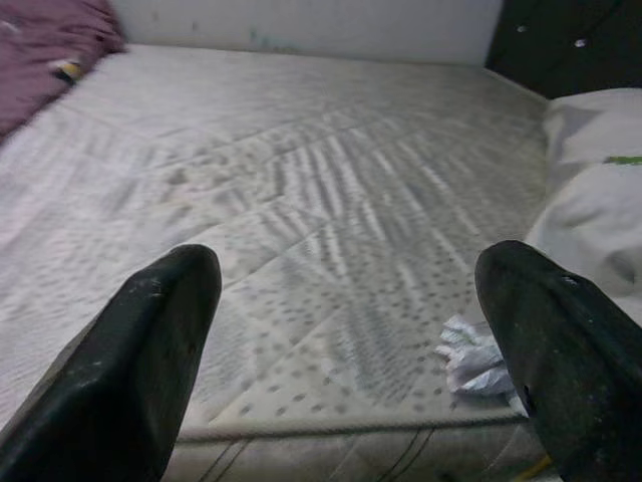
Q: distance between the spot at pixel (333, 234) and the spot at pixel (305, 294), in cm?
11.5
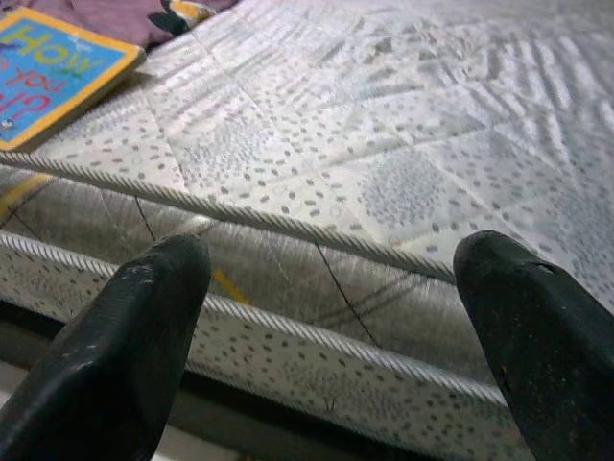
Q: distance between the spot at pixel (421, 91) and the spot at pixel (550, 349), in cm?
42.2
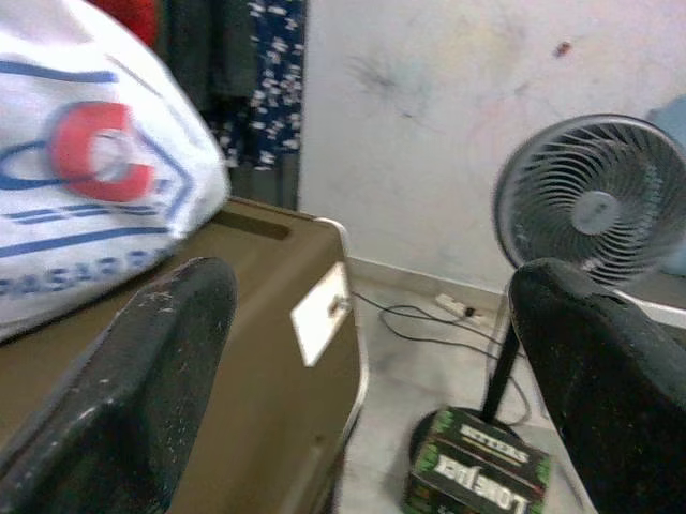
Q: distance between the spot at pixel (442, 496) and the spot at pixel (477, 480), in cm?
7.3
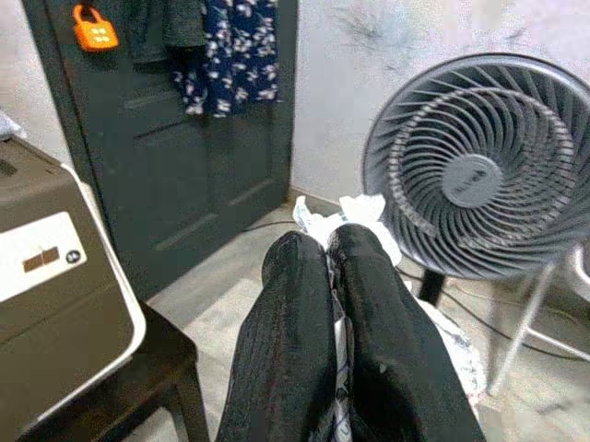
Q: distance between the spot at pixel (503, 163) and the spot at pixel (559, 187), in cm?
5.8
